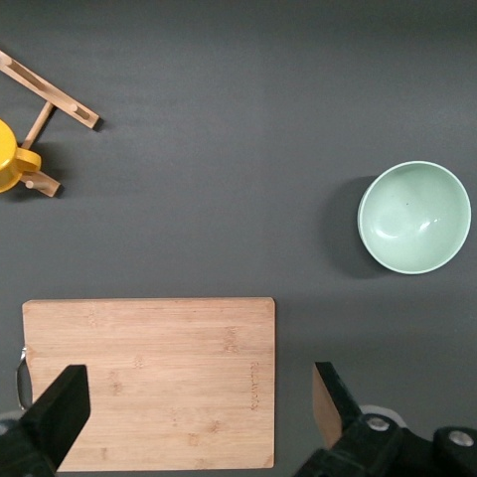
**Question:** Is the wooden cutting board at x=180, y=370 located on the left relative to the gripper in this image?
**Answer:** Yes

**Question:** Is the gripper going to be short of the wooden cutting board even after moving 20 cm in the direction it points?
**Answer:** Yes

